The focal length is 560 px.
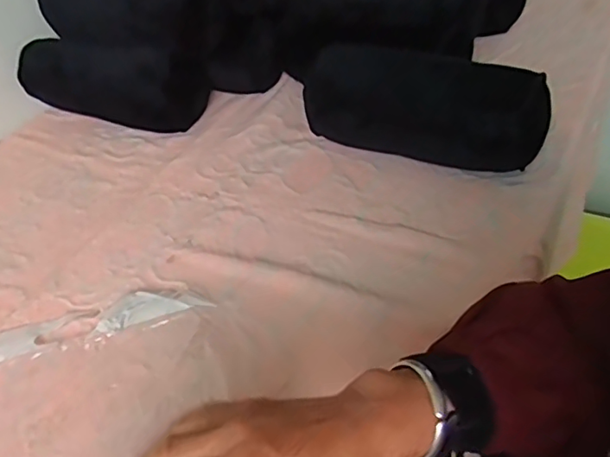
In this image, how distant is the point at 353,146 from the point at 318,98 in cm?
7.6

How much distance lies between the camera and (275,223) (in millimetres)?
655

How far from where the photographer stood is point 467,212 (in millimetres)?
610

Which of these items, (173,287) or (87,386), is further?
(173,287)

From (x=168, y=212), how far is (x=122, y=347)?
0.685 ft

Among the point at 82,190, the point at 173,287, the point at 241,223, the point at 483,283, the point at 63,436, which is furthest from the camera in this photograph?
the point at 82,190

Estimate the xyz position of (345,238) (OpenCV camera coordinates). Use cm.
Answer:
(4.4, 1.1, 61.4)

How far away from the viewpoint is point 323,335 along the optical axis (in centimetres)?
52.8

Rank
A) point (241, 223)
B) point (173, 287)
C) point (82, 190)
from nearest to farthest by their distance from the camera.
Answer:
point (173, 287) < point (241, 223) < point (82, 190)

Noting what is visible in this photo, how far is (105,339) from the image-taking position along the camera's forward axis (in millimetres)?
544

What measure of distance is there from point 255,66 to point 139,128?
0.198 meters

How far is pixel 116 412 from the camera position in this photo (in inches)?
19.33

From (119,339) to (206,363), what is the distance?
97 millimetres

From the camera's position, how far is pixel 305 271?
590 millimetres

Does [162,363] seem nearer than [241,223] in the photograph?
Yes

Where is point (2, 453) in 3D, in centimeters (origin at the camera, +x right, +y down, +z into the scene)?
(-25.9, 19.2, 47.9)

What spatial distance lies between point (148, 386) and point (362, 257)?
250 mm

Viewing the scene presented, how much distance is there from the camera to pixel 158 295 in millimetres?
588

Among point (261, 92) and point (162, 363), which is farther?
point (261, 92)

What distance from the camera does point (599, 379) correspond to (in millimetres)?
305

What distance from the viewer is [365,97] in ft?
2.212

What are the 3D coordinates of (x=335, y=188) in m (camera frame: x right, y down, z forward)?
(0.038, -0.048, 0.680)

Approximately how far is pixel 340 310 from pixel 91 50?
556mm
